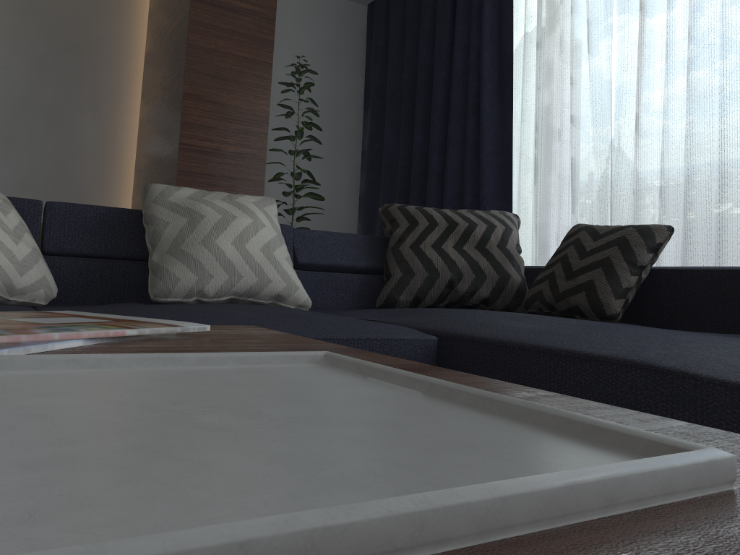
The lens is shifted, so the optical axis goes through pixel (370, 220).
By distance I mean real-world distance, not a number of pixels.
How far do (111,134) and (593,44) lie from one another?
2899 mm

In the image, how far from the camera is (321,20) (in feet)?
15.6

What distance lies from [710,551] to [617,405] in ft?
3.43

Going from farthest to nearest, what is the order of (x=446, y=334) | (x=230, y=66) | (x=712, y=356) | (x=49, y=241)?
(x=230, y=66), (x=49, y=241), (x=446, y=334), (x=712, y=356)

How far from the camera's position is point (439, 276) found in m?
2.33

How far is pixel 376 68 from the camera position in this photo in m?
4.73

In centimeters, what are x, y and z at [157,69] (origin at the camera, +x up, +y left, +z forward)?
(87, 122, 368)

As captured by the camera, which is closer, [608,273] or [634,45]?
[608,273]

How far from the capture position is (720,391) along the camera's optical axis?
38.2 inches

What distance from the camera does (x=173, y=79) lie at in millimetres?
3329

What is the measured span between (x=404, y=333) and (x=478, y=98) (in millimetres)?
2549

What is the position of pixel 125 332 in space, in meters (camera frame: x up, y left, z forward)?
(-0.10, 0.22, 0.57)

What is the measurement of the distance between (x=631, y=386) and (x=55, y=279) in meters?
1.59

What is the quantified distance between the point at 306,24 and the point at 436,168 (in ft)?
5.16

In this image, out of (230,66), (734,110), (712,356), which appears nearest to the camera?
(712,356)

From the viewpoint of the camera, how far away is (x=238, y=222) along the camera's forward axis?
78.3 inches

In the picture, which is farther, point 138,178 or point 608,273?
point 138,178

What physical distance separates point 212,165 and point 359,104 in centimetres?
193

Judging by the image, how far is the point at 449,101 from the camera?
4021 mm

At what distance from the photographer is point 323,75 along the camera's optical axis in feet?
15.5

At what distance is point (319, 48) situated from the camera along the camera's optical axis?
4720 millimetres

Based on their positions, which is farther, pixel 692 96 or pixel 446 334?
pixel 692 96

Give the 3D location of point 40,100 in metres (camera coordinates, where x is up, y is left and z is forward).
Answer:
(0.73, 1.98, 3.85)
